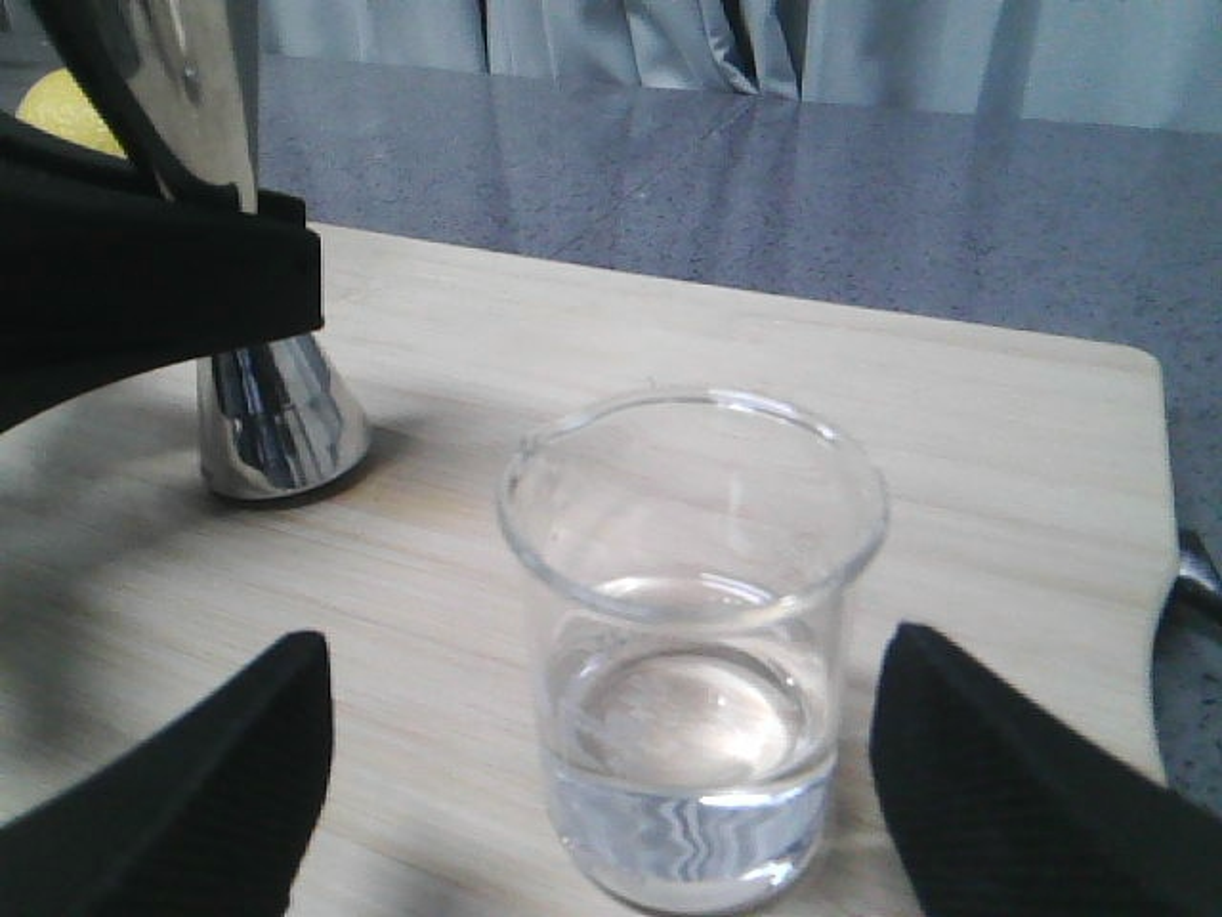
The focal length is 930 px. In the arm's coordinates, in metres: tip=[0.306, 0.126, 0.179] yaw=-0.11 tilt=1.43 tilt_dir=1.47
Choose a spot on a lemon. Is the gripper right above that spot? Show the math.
Lemon: at (52, 106)
Spot straight below the gripper: (637, 834)
Gap right in the picture ≈ -0.173 m
Gap up in the picture ≈ 0.230 m
Picture right, in the arm's axes = (cos(yaw), sin(yaw)) = (cos(-0.11), sin(-0.11)) = (0.994, -0.110)
Picture up, in the arm's axes = (-sin(yaw), cos(yaw)) = (0.110, 0.994)
Move = gap right × picture right + gap up × picture up = -0.173 × (0.994, -0.110) + 0.230 × (0.110, 0.994) = (-0.147, 0.248) m
New position = tip + move = (0.306, 0.126) + (-0.147, 0.248) = (0.159, 0.374) m
Length of the move = √((-0.147)² + 0.248²) = 0.288 m
Lined up (within 0.02 m)? 0.288 ≥ 0.02, so no
